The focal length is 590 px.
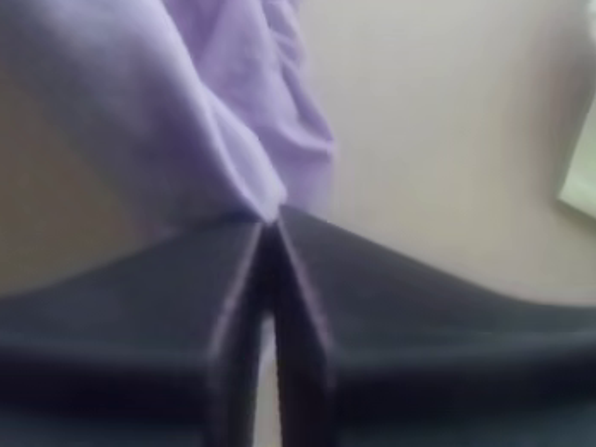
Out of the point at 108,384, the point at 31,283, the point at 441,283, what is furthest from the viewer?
the point at 31,283

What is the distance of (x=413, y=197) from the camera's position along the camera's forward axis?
354 mm

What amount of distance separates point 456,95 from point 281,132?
0.395 ft

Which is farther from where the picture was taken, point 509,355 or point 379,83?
point 379,83

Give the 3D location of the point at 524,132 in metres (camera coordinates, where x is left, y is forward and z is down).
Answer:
(-0.150, 0.368, -0.054)

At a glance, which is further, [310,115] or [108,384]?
[310,115]

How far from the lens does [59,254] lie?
31.9 centimetres

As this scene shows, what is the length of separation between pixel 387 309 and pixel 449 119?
0.32 meters

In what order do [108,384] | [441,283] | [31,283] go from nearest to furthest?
[108,384] < [441,283] < [31,283]

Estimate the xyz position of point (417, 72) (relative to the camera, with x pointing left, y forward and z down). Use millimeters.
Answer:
(-75, 354, -92)

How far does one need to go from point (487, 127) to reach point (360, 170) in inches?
3.55

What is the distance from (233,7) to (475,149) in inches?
6.86

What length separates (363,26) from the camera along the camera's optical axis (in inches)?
13.70

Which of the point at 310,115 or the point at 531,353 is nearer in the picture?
the point at 531,353

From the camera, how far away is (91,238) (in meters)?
0.32

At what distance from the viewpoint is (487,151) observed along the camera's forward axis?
362 millimetres

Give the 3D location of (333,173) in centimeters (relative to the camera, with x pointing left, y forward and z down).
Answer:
(-2.0, 34.0, -2.9)

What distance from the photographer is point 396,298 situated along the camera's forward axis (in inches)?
2.33

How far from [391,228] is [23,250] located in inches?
8.50

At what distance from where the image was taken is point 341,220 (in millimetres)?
346

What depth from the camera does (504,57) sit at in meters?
0.36

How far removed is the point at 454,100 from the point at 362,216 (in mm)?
95

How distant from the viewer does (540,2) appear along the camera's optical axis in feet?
1.22
